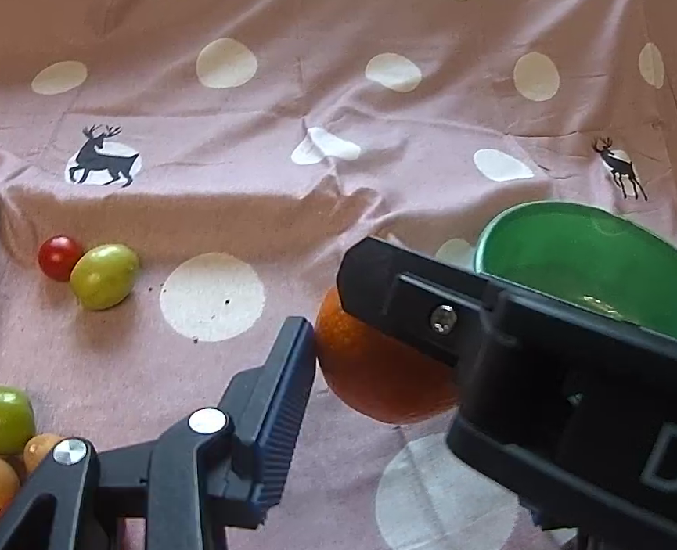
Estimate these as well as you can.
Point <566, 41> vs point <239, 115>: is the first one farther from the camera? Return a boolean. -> true
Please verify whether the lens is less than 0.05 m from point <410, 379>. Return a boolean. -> false
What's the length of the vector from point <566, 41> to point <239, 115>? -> about 0.445 m
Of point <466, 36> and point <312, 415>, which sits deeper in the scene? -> point <466, 36>
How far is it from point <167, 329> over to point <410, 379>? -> about 0.203 m
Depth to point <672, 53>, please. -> about 0.521 m
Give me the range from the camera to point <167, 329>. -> about 0.272 m
